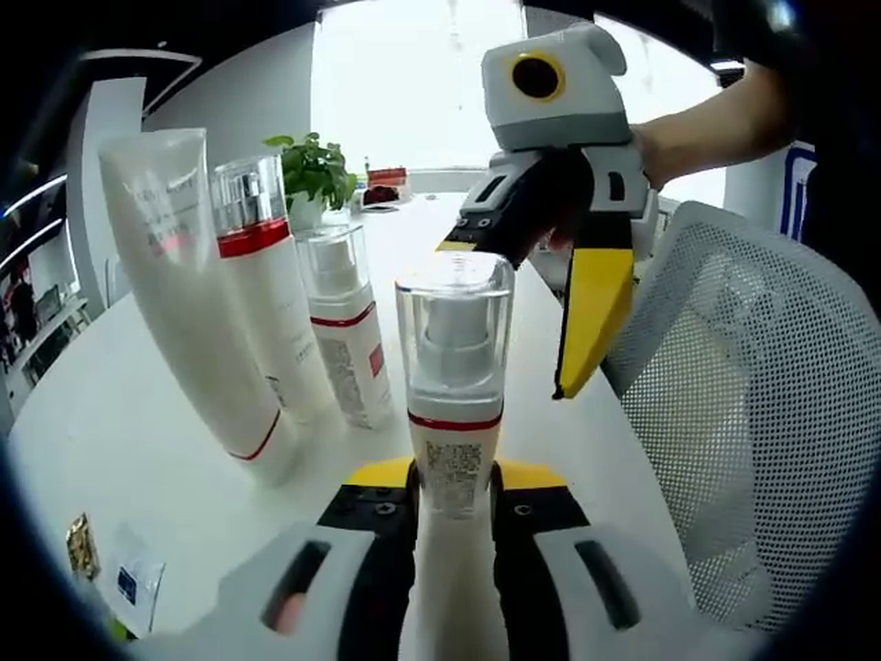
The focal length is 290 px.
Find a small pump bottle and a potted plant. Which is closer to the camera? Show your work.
Small pump bottle: pixel (457, 299), depth ~ 5.9 cm
Potted plant: pixel (320, 185), depth ~ 73.3 cm
Compare the depths: 5.9 < 73.3
Closer: small pump bottle
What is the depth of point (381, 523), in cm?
6.7
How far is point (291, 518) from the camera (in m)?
0.116
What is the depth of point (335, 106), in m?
1.750
